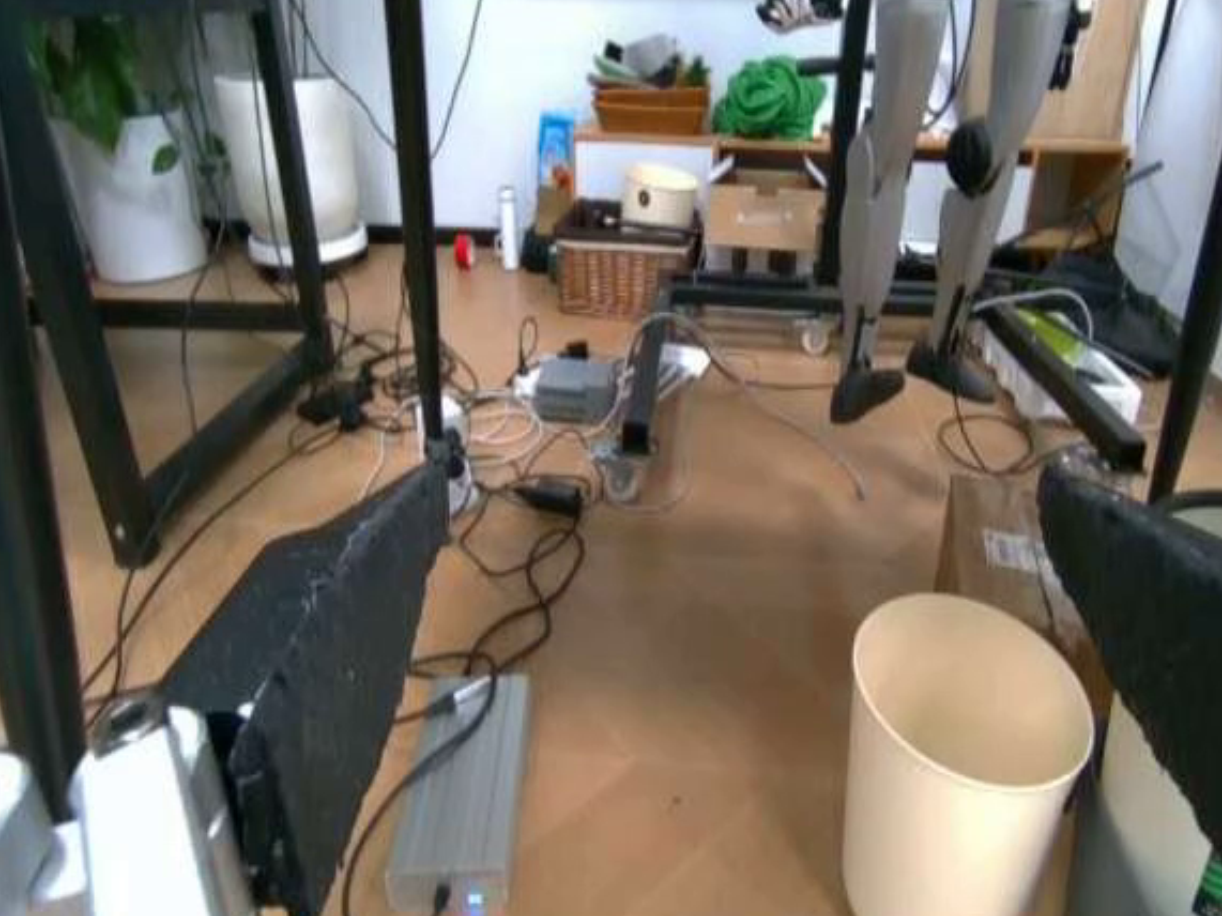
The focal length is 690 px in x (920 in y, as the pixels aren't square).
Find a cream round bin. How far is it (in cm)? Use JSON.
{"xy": [972, 724], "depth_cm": 76.5}
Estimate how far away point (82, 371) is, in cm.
108.1
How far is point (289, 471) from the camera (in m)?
1.463
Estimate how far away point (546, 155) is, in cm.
243.3
